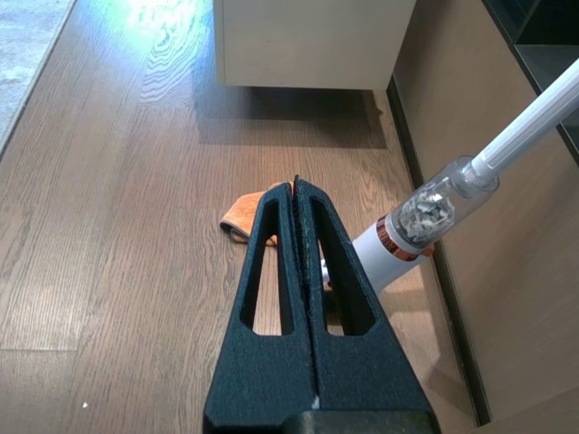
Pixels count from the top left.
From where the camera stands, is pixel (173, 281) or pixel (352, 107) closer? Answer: pixel (173, 281)
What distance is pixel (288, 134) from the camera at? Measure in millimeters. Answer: 1043
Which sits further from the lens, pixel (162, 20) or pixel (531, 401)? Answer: pixel (162, 20)
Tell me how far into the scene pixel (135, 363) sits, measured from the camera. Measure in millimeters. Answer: 688
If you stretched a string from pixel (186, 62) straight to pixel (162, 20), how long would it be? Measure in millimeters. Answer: 225
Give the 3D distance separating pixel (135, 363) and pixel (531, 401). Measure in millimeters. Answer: 569
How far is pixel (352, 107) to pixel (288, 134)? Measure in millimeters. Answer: 200
